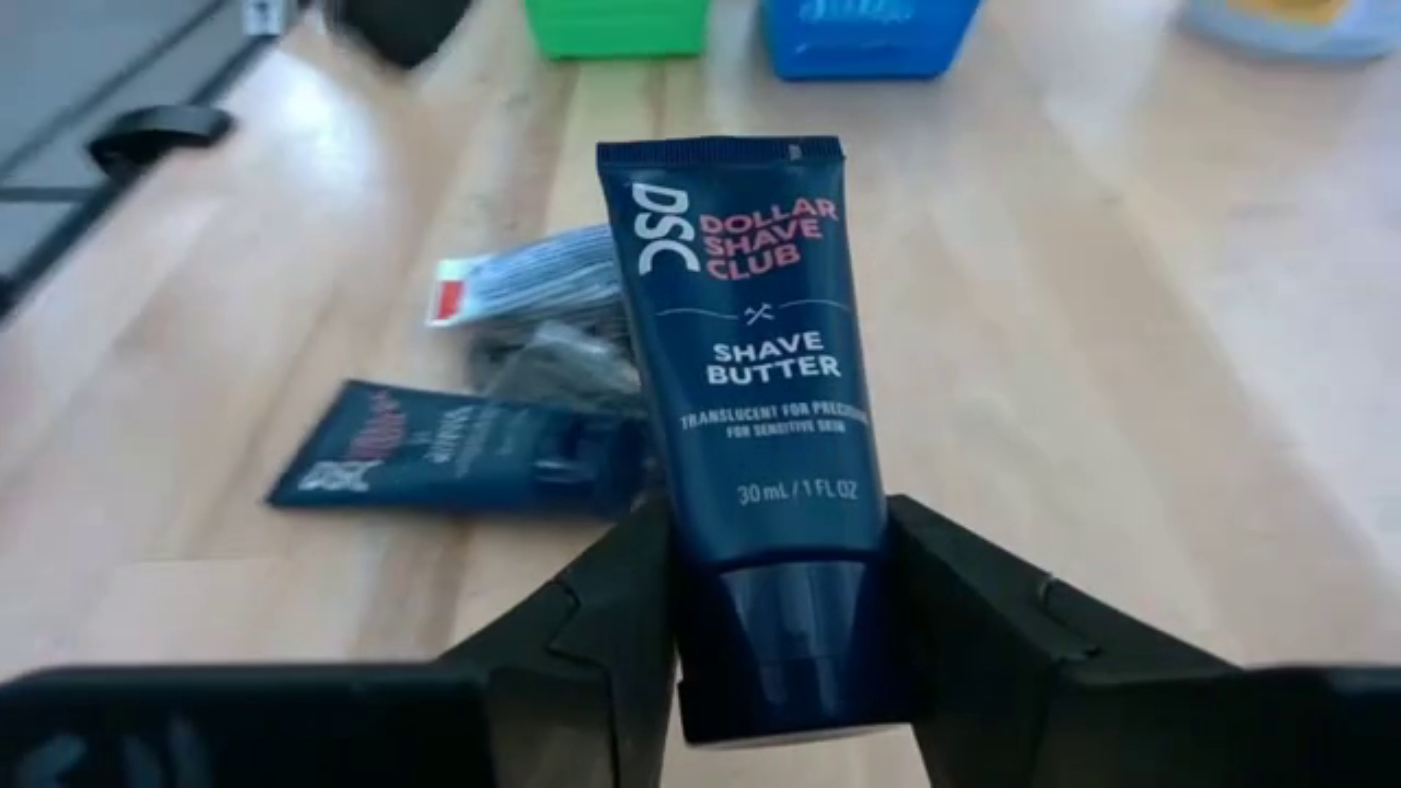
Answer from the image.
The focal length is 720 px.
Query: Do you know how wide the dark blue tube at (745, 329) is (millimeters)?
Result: Looks like 28 millimeters.
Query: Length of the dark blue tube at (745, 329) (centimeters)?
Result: 8.0 centimeters, roughly.
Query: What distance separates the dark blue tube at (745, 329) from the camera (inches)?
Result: That's 3.8 inches.
